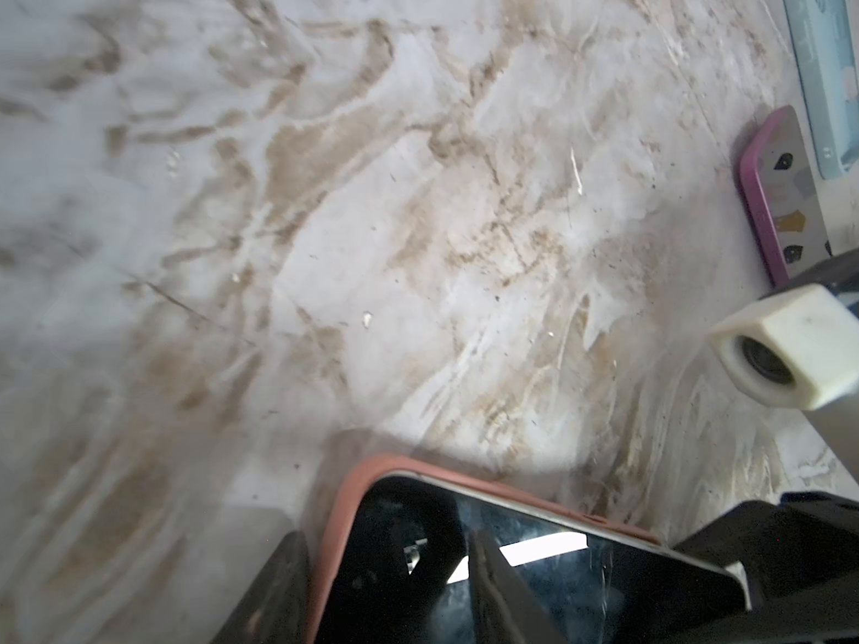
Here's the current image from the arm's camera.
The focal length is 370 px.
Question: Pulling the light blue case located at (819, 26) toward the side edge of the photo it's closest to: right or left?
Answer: right

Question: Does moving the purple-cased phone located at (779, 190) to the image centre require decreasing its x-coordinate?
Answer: yes

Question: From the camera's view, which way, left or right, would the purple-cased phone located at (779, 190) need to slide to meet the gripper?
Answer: left

